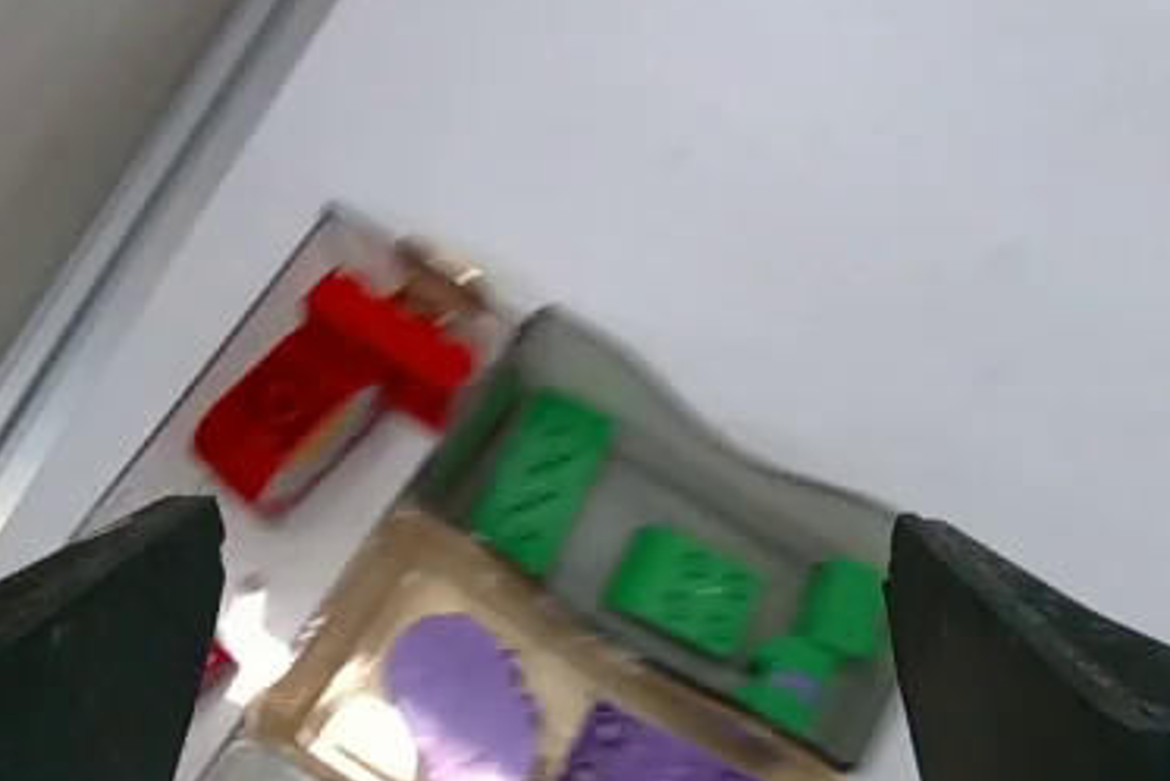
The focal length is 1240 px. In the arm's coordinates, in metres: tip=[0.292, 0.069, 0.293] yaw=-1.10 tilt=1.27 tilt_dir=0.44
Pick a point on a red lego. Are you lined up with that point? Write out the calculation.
Red lego: pixel (340, 381)
Going straight down, the gripper lands at: (499, 750)
Gap right in the picture ≈ -0.059 m
Gap up in the picture ≈ 0.118 m
Picture right, in the arm's axes = (cos(yaw), sin(yaw)) = (cos(-1.10), sin(-1.10)) = (0.454, -0.891)
Picture up, in the arm's axes = (-sin(yaw), cos(yaw)) = (0.891, 0.454)
Move = gap right * picture right + gap up * picture up = -0.059 * (0.454, -0.891) + 0.118 * (0.891, 0.454) = (0.078, 0.106) m
Target = tip + move = (0.292, 0.069) + (0.078, 0.106) = (0.370, 0.175) m
Length of the move = sqrt(0.078^2 + 0.106^2) = 0.132 m
Lined up (within 0.02 m)? 0.132 >= 0.02, so no
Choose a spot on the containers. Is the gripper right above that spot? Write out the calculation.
Containers: pixel (697, 462)
Going straight down, the gripper lands at: (499, 750)
Gap right in the picture ≈ 0.066 m
Gap up in the picture ≈ 0.102 m
Picture right, in the arm's axes = (cos(yaw), sin(yaw)) = (cos(-1.10), sin(-1.10)) = (0.454, -0.891)
Picture up, in the arm's axes = (-sin(yaw), cos(yaw)) = (0.891, 0.454)
Move = gap right * picture right + gap up * picture up = 0.066 * (0.454, -0.891) + 0.102 * (0.891, 0.454) = (0.121, -0.012) m
Target = tip + move = (0.292, 0.069) + (0.121, -0.012) = (0.413, 0.057) m
Length of the move = sqrt(0.121^2 + (-0.012)^2) = 0.122 m
Lined up (within 0.02 m)? 0.122 >= 0.02, so no
